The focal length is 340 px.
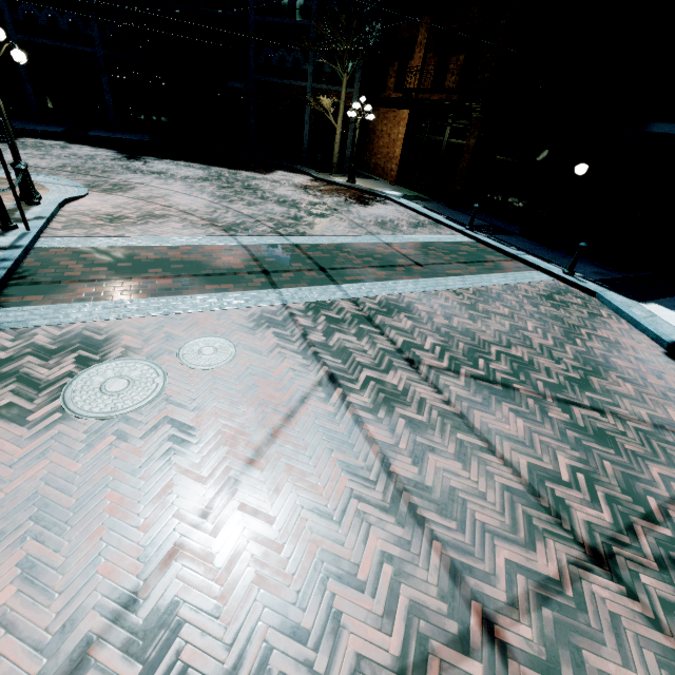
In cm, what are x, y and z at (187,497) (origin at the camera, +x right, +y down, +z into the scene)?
(-131, 139, 294)

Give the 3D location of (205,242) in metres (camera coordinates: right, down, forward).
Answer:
(-3.18, -2.29, 8.10)

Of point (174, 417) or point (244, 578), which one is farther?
point (174, 417)

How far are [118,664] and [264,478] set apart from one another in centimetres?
146

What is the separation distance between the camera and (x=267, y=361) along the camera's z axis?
183 inches

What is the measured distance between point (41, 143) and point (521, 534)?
918 inches

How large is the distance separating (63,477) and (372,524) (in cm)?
273

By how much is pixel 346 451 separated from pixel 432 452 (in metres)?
0.96

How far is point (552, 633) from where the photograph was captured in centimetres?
246

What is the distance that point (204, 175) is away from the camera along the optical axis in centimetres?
1498

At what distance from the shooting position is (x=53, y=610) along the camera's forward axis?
2.21 metres

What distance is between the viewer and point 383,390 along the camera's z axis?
14.6ft

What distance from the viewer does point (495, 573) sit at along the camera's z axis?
2754 millimetres

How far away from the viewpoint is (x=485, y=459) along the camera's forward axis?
3719mm

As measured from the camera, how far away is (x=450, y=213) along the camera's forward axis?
14.2m

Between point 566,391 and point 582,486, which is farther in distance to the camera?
point 566,391

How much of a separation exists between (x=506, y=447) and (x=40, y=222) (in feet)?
32.6

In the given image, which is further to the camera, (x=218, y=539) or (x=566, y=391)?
(x=566, y=391)

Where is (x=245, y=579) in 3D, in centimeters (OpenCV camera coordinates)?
(-68, 179, 249)

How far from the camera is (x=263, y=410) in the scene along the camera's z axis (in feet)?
12.8

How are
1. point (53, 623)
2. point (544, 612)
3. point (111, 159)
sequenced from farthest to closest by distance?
point (111, 159) → point (544, 612) → point (53, 623)

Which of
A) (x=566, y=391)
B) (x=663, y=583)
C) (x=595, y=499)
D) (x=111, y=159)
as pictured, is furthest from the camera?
(x=111, y=159)

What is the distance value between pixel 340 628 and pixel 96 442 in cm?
272
